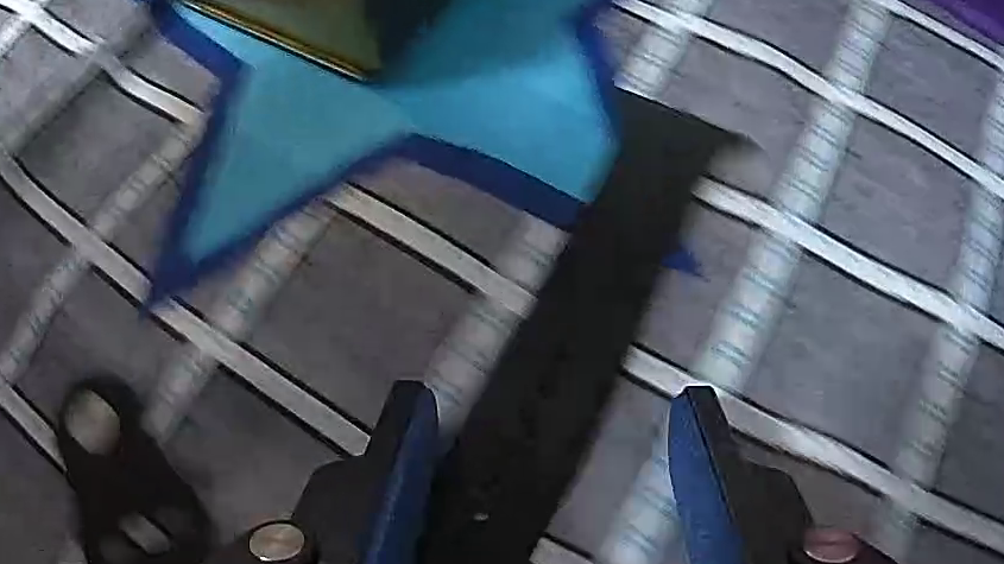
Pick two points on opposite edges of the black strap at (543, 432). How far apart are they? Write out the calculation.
Real size ≈ 2.2 cm
Edges: (474, 399), (589, 455)
Apparent size = √((589 - 474)² + (455 - 399)²) = 128 px
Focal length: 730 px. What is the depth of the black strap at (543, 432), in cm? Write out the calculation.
Distance from the camera = focal length · real size / apparent size = 730 · 2.2 / 128 = 12.5 cm
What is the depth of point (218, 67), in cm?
16.5
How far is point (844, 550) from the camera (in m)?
0.074
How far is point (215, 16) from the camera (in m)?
0.172
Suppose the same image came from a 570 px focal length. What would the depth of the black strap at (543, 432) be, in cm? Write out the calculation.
Distance from the camera = focal length · real size / apparent size = 570 · 2.2 / 128 = 9.8 cm
